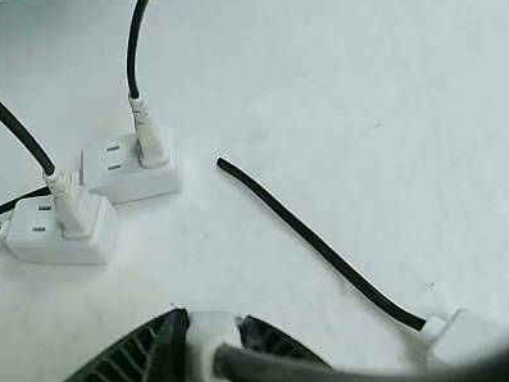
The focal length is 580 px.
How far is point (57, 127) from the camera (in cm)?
32.4
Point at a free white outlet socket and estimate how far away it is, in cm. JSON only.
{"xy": [112, 171], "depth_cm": 27.9}
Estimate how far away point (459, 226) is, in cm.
26.0
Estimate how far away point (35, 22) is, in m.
0.37
